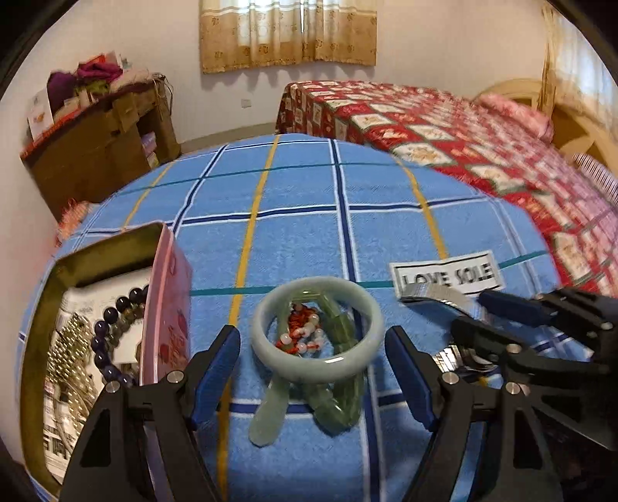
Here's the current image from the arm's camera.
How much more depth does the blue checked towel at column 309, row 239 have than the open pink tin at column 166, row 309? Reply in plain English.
The blue checked towel at column 309, row 239 is 7.1 cm farther back.
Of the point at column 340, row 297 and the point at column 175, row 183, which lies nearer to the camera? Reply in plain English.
The point at column 340, row 297 is nearer.
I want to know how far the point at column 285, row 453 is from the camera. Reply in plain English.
Looks like 9.3 cm.
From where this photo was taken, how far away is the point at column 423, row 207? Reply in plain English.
I'd say 19.9 cm.
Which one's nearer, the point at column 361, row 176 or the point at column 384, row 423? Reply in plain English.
The point at column 384, row 423.
